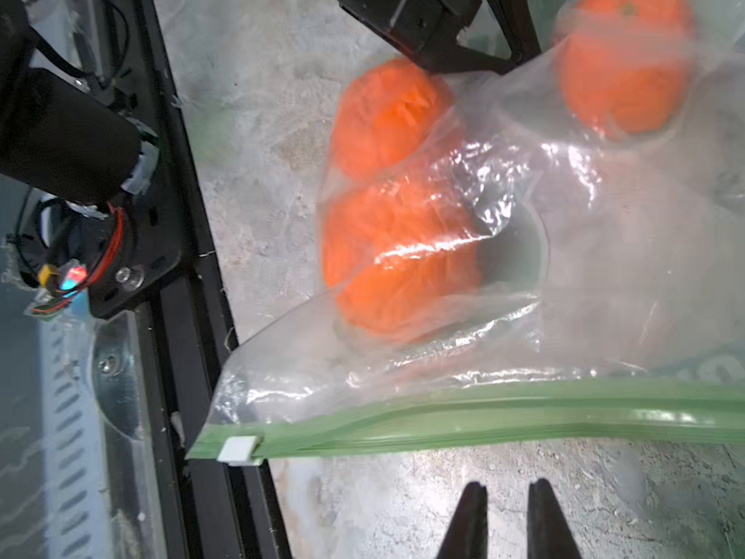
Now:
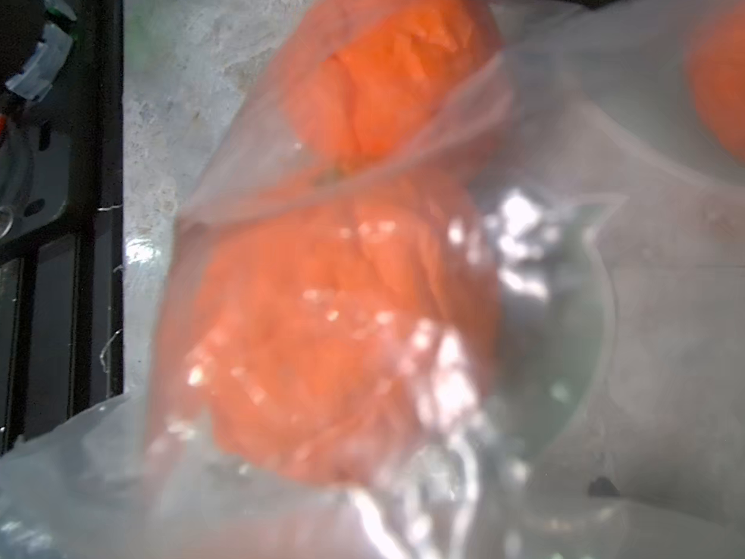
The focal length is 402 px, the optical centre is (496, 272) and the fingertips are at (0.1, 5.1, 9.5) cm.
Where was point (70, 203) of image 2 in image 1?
[182, 254]
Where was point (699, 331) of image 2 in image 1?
[595, 236]
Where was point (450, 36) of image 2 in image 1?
[425, 99]
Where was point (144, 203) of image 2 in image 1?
[231, 245]
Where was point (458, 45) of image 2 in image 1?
[430, 103]
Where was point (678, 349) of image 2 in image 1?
[585, 248]
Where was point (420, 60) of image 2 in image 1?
[411, 114]
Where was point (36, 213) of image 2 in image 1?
[159, 266]
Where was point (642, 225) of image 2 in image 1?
[555, 185]
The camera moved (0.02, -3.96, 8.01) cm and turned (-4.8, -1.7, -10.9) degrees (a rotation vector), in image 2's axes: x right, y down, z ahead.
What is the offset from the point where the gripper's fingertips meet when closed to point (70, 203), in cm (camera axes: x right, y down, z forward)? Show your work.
Match in image 1: (182, 254)
Lens distortion: small
Without the rotation = (182, 254) rotated by (4.8, 1.7, 10.9) degrees = (209, 163)
Shift in x = 209 - 70 = 139 px
Pixels from centre = 209 - 496 = -287 px
Depth = (focal length · move right - pixels from centre · move ahead) / shift = (402 · 0.02 - (-287) · 8.01) / 139 = (8.04 - (-2298.87)) / 139 = 2306.91 / 139 = 16.6 cm
Right of the camera ≈ -17.7 cm
Down from the camera ≈ -2.7 cm
Offset = (right, down, depth) - fingertips = (-17.7, -2.7, 16.6) - (0.1, 5.1, 9.5) = (-17.8, -7.8, 7.1) cm
Between the fingers? no
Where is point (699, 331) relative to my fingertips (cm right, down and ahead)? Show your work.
Match in image 1: (595, 236)
Lens distortion: small
Without the rotation = (595, 236) rotated by (4.8, 1.7, 10.9) degrees = (617, 222)
Shift in y = 222 - 331 = -109 px
Pixels from centre = 222 - 272 = -50 px
Depth = (focal length · move down - pixels from centre · move ahead) / shift = (402 · (-3.96) - (-50) · 8.01) / (-109) = (-1591.92 - (-400.5)) / (-109) = -1191.42 / (-109) = 10.9 cm
Right of the camera = (x - centre x) · depth / focal length = (699 - 496) · 10.9 / 402 = 5.5 cm
Down from the camera = (y - centre y) · depth / focal length = (331 - 272) · 10.9 / 402 = 1.6 cm
Offset = (right, down, depth) - fingertips = (5.5, 1.6, 10.9) - (0.1, 5.1, 9.5) = (5.4, -3.5, 1.4) cm
Between the fingers? no
